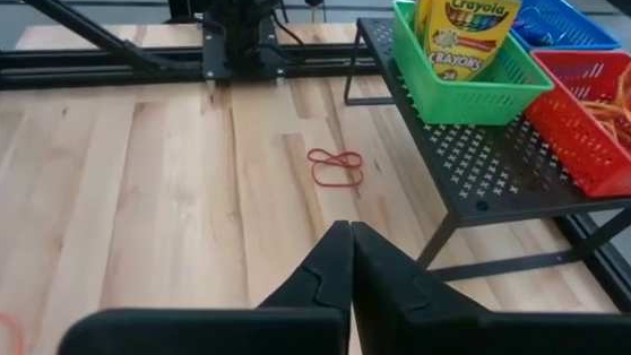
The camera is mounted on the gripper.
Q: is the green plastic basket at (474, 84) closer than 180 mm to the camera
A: no
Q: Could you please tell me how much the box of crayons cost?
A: Sorry, the photo can't show that.
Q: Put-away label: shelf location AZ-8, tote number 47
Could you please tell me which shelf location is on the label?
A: AZ-8
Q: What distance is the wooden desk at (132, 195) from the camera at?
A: approximately 428 mm
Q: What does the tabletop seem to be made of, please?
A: It looks like wood.
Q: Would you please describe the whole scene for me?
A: A light wooden work surface has a red loop, possibly a rubber band, lying near its middle. On the right, a black perforated shelf holds green, red and blue baskets, with a yellow Crayola box in the green one. Dark gripper fingers reach in from the bottom, and black rails and equipment run along the back.
